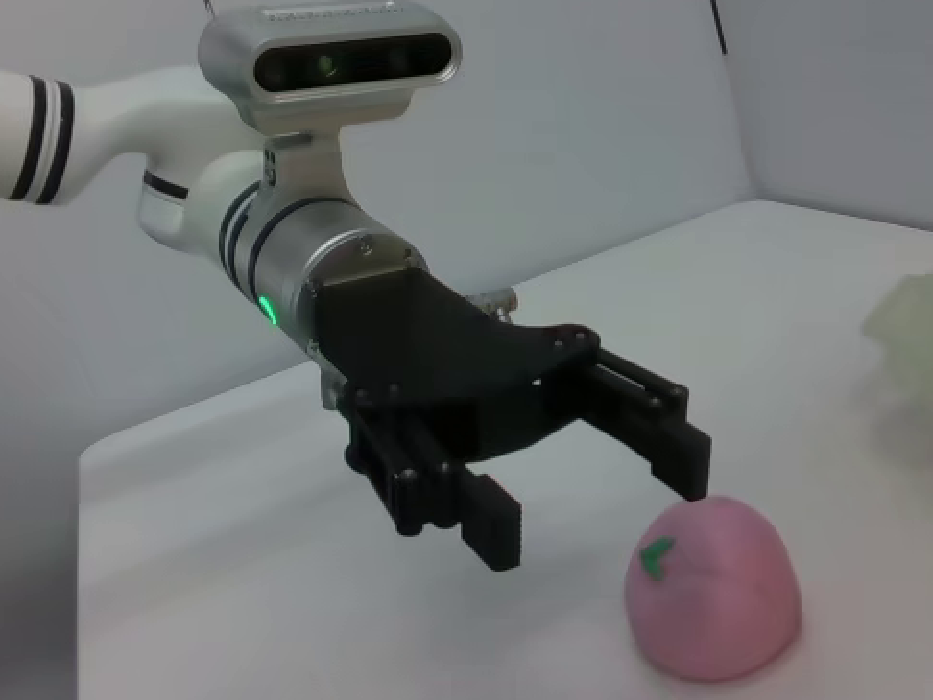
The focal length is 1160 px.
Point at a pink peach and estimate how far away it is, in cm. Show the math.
Location: (713, 585)
Edge pixels: (626, 611), (793, 570)
Span in pixels = √((793 - 626)² + (611 - 570)²) = 172 px
Physical span ≈ 6.4 cm
Distance from the camera = focal length × physical span / span in pixels = 1160 × 6.4 / 172 = 43.2 cm
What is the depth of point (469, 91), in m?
0.948
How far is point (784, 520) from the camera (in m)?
0.507
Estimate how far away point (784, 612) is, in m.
0.425
